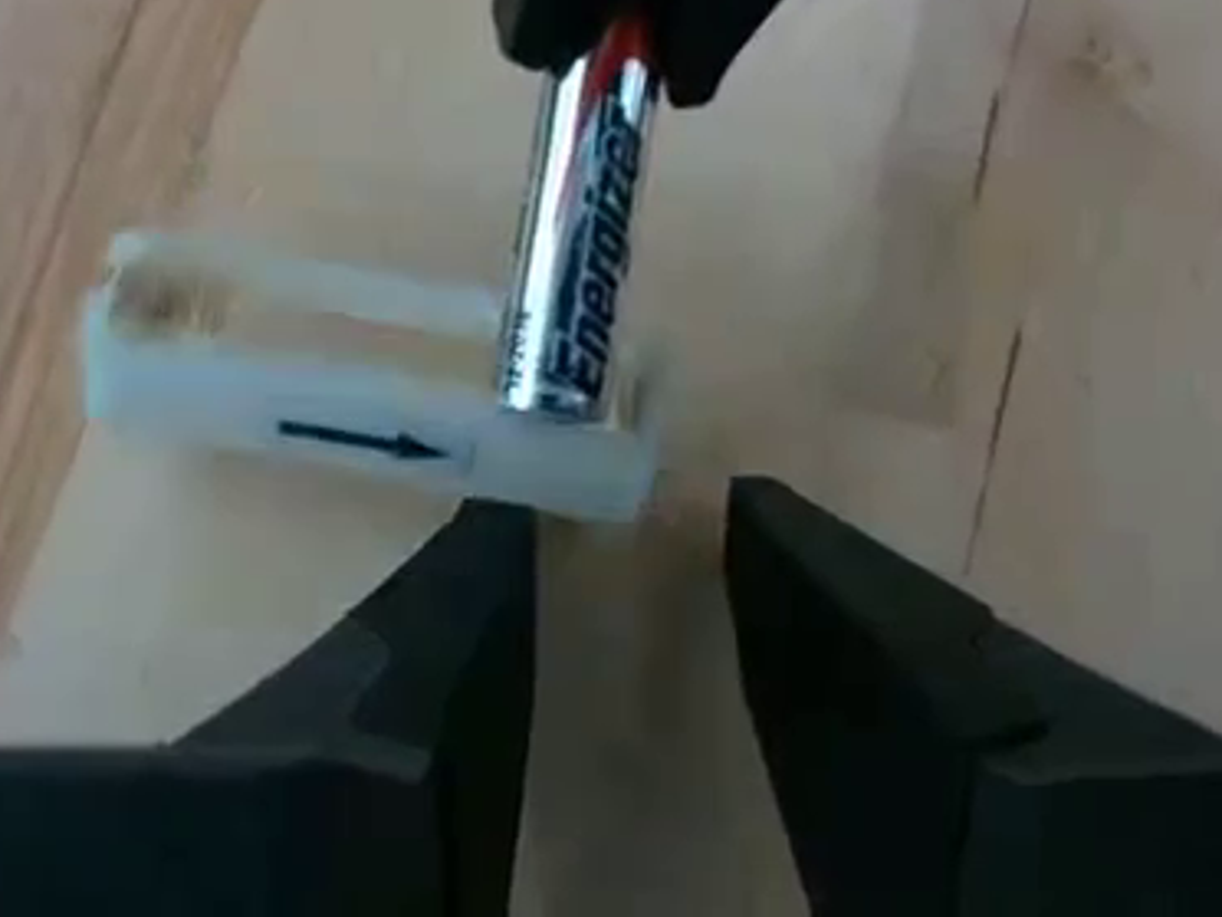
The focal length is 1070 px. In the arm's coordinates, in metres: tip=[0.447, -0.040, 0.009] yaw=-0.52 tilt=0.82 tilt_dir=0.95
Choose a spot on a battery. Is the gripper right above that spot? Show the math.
Battery: at (579, 228)
Spot straight below the gripper: (631, 527)
Error right in the picture ≈ -0.010 m
Error up in the picture ≈ 0.015 m
Picture right, in the arm's axes = (cos(yaw), sin(yaw)) = (cos(-0.52), sin(-0.52)) = (0.868, -0.497)
Picture up, in the arm's axes = (-sin(yaw), cos(yaw)) = (0.497, 0.868)
Move = error right · picture right + error up · picture up = -0.010 · (0.868, -0.497) + 0.015 · (0.497, 0.868) = (-0.001, 0.018) m
Goal = tip + move = (0.447, -0.040) + (-0.001, 0.018) = (0.446, -0.022) m
Length of the move = √((-0.001)² + 0.018²) = 0.018 m
Lined up (within 0.02 m)? 0.018 < 0.02, so yes
